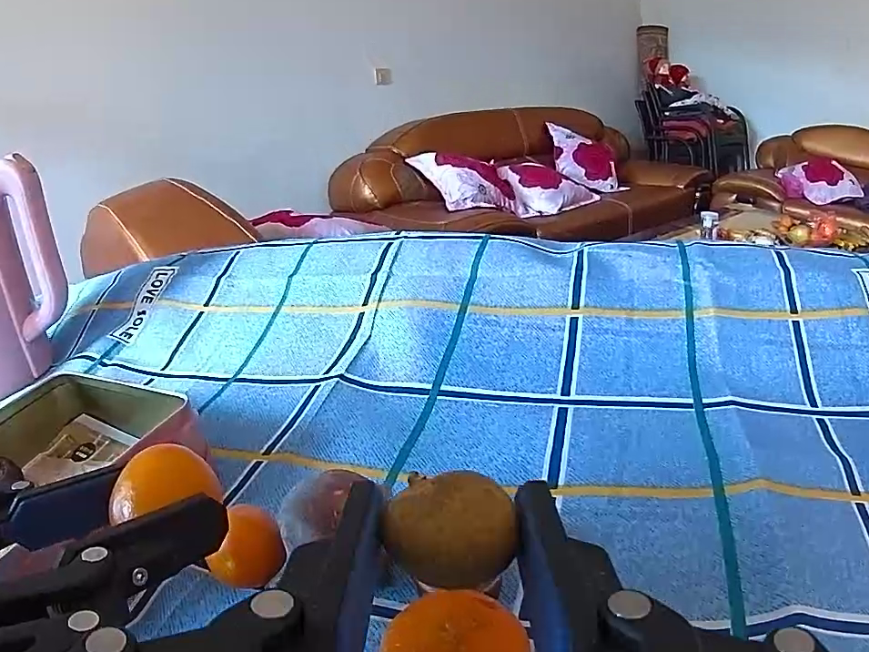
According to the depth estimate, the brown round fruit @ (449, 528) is 105 mm from the camera.
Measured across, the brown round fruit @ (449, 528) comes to 27 mm.
